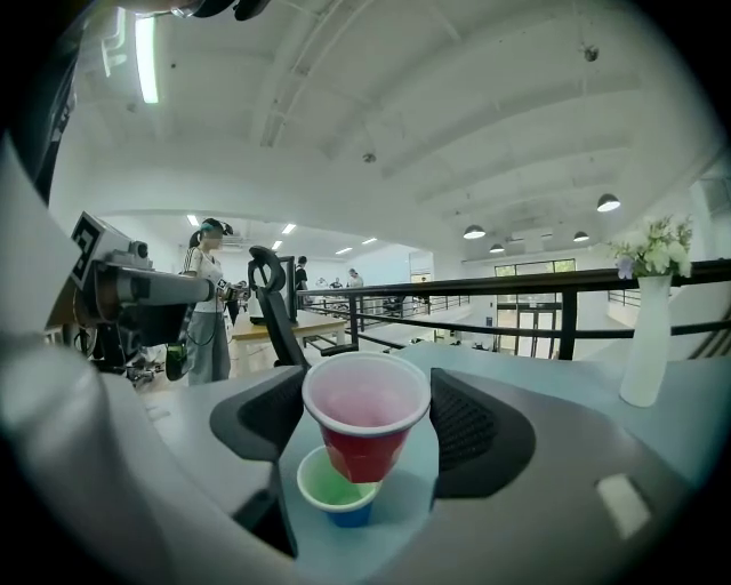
**What distance separates the spot at pixel 292,302 from the spot at pixel 328,187 in m?**
2.81 meters

**quick check: the spot at pixel 292,302 or the spot at pixel 352,317 closer to cam?**
The spot at pixel 292,302

**Checking: how far is the spot at pixel 352,317 from the spot at pixel 370,190 in m?**
3.29 meters

**Estimate how far the spot at pixel 435,230 lies from the spot at pixel 310,190 in the physical scene. [m]**
4.19 meters

